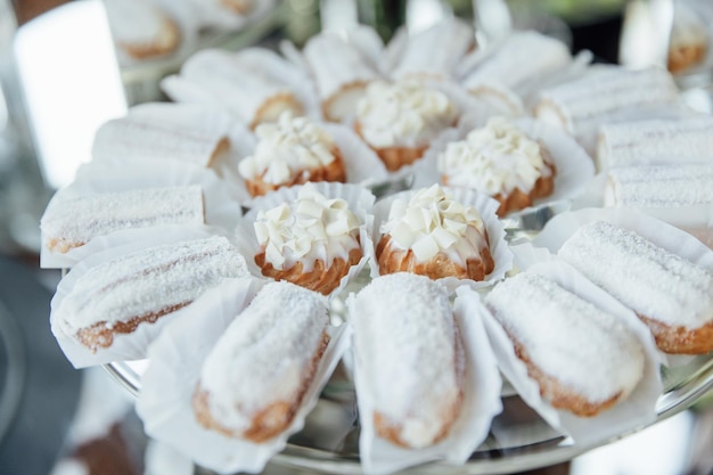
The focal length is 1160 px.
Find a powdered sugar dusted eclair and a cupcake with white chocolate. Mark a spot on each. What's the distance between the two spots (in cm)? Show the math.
Powdered sugar dusted eclair: pixel (144, 288), depth ≈ 43.2 cm
Cupcake with white chocolate: pixel (499, 165), depth ≈ 50.9 cm
Gap across the image ≈ 15.1 cm
Depth gap = 50.9 - 43.2 = 7.7 cm
Straight-line distance = sqrt(gap across the image^2 + depth gap^2) = sqrt(15.1^2 + 7.7^2) = 16.9 cm
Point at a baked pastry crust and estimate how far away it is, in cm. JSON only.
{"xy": [433, 265], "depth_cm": 45.5}
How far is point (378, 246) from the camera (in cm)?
47.6
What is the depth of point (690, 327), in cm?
41.1
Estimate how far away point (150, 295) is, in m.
0.431
